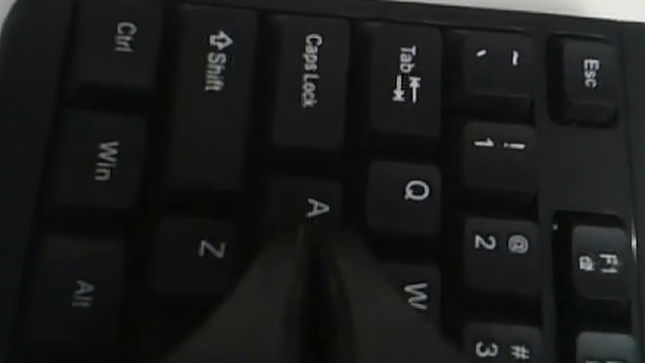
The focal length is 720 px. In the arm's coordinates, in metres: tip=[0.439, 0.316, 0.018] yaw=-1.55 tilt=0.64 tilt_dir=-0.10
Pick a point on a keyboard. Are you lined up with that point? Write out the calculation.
Keyboard: at (204, 110)
Going straight down, the gripper lands at: (294, 313)
Gap right in the image: about -0.020 m
Gap up in the image: about 0.037 m
Image right, in the arm's axes = (cos(yaw), sin(yaw)) = (cos(-1.55), sin(-1.55)) = (0.021, -1.000)
Image up, in the arm's axes = (-sin(yaw), cos(yaw)) = (1.000, 0.021)
Move = gap right * image right + gap up * image up = -0.020 * (0.021, -1.000) + 0.037 * (1.000, 0.021) = (0.037, 0.021) m
Target = tip + move = (0.439, 0.316) + (0.037, 0.021) = (0.476, 0.337) m
Length of the move = sqrt(0.037^2 + 0.021^2) = 0.043 m
Lined up (within 0.02 m)? 0.043 >= 0.02, so no
